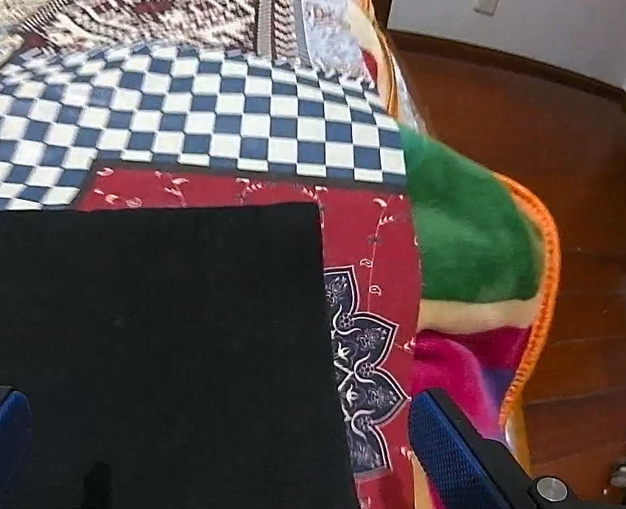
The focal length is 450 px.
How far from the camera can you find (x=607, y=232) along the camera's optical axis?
3.622 feet

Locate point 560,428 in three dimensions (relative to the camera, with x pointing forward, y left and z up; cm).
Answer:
(75.5, -50.3, -32.5)

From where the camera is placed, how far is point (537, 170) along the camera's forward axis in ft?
3.925

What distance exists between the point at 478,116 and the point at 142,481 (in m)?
1.388

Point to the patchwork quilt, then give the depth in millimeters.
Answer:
(159,1), 342 millimeters

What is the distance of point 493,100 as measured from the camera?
137.6cm

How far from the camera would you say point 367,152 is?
0.263m

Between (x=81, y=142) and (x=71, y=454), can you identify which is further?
(x=81, y=142)

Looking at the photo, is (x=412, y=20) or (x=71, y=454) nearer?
(x=71, y=454)

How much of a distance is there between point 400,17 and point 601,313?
3.683ft

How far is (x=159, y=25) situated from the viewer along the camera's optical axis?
31.8 centimetres

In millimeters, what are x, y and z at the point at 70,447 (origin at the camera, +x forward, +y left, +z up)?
(135, 84, -70)

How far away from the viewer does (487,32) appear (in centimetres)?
147.7

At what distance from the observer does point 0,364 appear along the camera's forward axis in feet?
0.473

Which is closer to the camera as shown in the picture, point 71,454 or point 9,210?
point 71,454

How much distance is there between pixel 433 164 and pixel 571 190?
1.153 meters

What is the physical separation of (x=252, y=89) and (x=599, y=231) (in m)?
1.188

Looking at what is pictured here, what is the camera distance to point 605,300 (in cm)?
95.6
